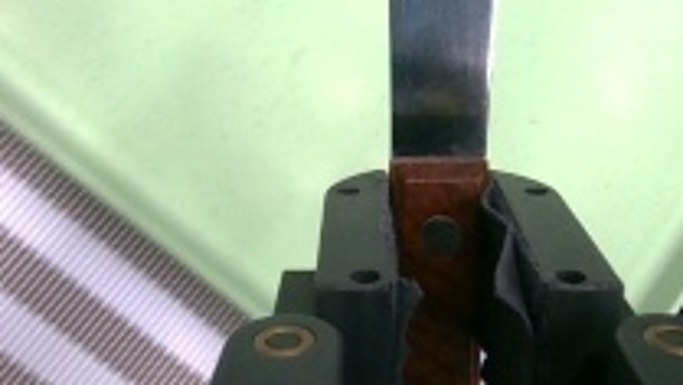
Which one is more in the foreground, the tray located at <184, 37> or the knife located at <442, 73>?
knife

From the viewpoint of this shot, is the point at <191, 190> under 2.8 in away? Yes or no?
No.

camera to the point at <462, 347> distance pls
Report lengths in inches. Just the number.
4.0

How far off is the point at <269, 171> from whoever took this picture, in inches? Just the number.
7.3

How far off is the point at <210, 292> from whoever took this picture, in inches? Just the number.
7.1

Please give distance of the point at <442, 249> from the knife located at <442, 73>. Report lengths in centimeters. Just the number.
2.4

